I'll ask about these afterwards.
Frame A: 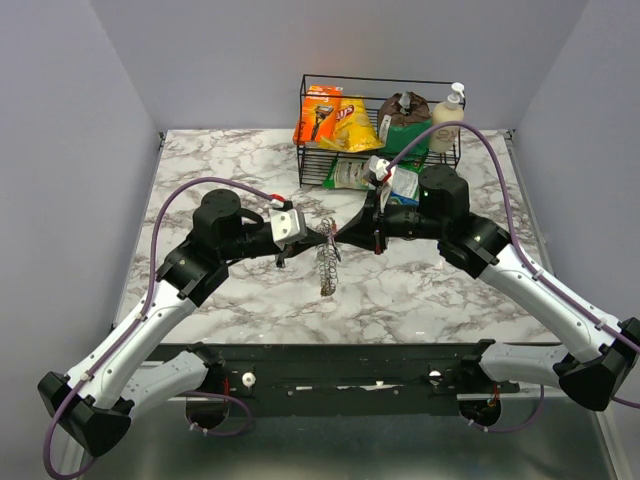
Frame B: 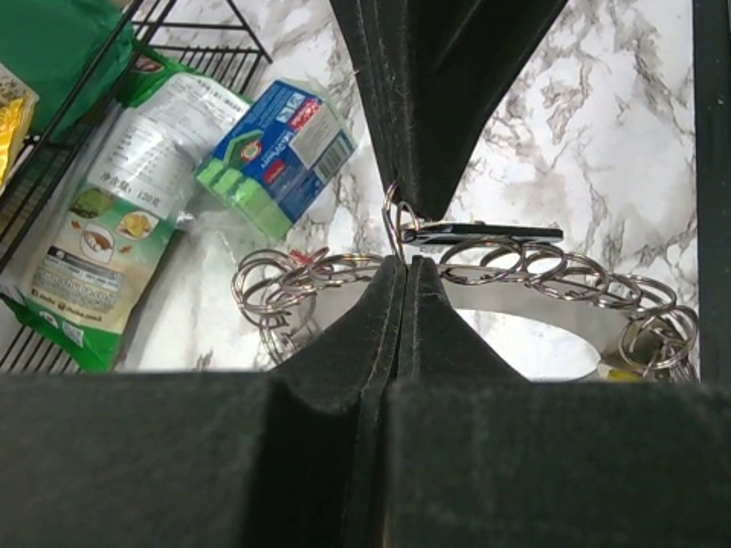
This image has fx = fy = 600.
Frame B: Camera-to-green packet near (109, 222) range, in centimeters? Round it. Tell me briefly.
Estimated at 47 centimeters.
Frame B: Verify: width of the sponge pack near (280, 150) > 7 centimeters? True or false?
True.
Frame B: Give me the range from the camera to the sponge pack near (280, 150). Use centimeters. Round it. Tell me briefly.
Approximately 49 centimeters.
